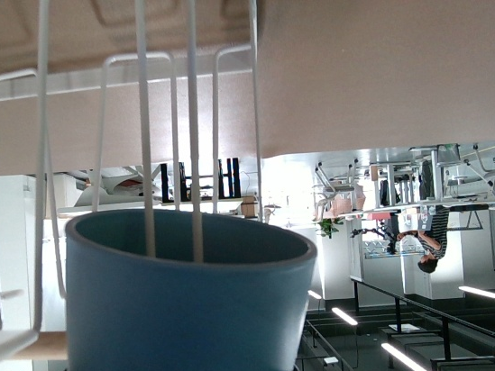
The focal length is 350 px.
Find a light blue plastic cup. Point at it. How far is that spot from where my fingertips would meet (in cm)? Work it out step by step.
Where the fingertips would meet: at (187, 351), depth ≈ 16.4 cm
Light blue plastic cup: at (183, 346), depth ≈ 7.7 cm
Forward = object depth − fingertip depth = 7.7 − 16.4 = -8.7 cm
Right of the fingertips ≈ 0.5 cm
Down from the fingertips ≈ -3.4 cm
Total distance = √(forward² + right² + down²) = √((-8.7)² + 0.5² + (-3.4)²) = 9.4 cm
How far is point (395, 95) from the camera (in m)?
0.335
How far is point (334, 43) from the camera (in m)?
0.230
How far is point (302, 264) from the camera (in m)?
0.086
